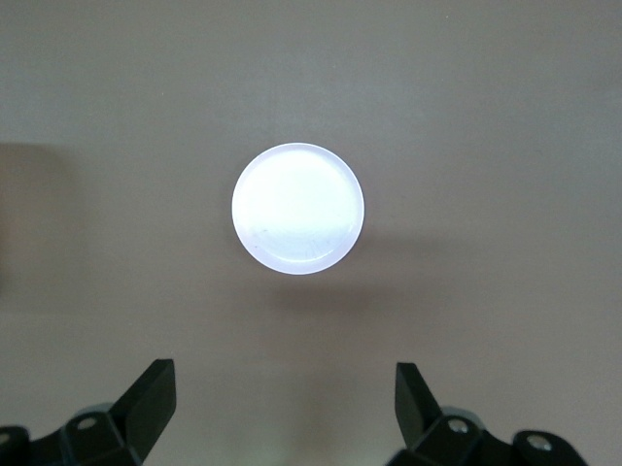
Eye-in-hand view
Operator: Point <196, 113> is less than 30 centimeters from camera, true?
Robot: no
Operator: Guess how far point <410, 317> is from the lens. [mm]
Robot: around 566 millimeters
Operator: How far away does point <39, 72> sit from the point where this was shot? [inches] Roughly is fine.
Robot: around 20 inches
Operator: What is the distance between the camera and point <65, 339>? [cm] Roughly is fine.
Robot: around 59 centimeters
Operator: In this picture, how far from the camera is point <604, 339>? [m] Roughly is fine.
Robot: around 0.56 meters
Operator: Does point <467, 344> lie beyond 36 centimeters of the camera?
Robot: yes
